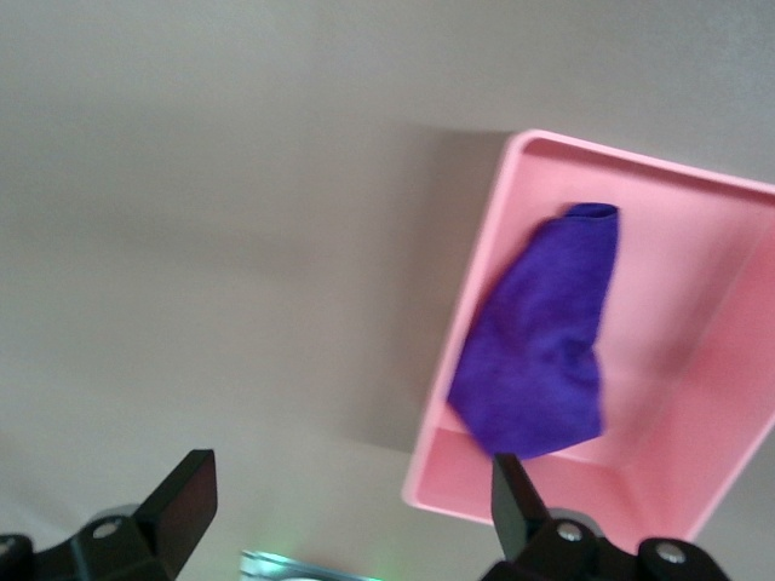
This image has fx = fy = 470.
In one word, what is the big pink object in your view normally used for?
Storage

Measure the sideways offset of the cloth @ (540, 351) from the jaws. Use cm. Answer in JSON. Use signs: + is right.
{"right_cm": 14.7}

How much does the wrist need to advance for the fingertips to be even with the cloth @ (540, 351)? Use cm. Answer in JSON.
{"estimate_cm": 25.0}

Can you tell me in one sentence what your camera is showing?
A purple cloth lies in a pink plastic bin on a pale grey surface, with my black gripper fingers and part of a clear, teal-tinted object at the bottom edge.

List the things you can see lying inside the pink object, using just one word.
Cloth

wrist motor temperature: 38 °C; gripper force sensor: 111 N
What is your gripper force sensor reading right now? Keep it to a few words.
It reads 111 N.

